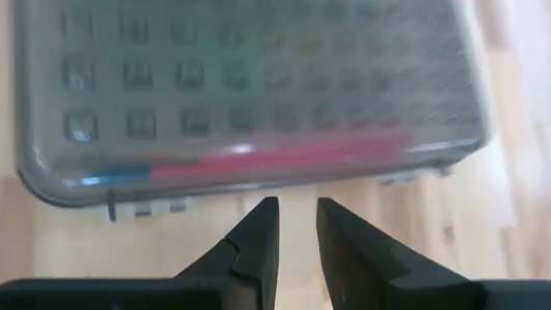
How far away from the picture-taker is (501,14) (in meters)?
0.31

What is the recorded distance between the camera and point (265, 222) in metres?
0.08

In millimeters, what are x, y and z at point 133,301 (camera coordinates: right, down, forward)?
(-15, 15, 35)

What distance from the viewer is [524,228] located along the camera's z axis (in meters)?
0.26

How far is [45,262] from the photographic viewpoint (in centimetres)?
14.0

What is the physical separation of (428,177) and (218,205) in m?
0.15

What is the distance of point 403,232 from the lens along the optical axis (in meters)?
0.22

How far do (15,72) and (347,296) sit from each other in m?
0.17

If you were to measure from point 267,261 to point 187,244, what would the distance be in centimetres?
10.7

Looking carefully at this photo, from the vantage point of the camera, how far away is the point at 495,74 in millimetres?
286

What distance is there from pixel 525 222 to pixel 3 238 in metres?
0.34

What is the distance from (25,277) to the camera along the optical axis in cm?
14.0

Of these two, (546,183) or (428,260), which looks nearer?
(428,260)

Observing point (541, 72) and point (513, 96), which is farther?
point (541, 72)

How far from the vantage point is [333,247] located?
3.42 inches

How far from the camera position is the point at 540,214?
0.27 m

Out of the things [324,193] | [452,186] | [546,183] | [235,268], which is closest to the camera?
[235,268]

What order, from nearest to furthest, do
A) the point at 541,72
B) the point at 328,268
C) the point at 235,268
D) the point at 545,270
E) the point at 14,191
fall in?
the point at 235,268, the point at 328,268, the point at 14,191, the point at 545,270, the point at 541,72

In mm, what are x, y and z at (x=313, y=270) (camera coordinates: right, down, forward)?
(21, 65, 188)

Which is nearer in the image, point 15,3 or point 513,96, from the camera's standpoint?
point 15,3

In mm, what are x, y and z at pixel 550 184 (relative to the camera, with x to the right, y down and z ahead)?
(232, 25, 286)

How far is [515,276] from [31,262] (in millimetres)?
305
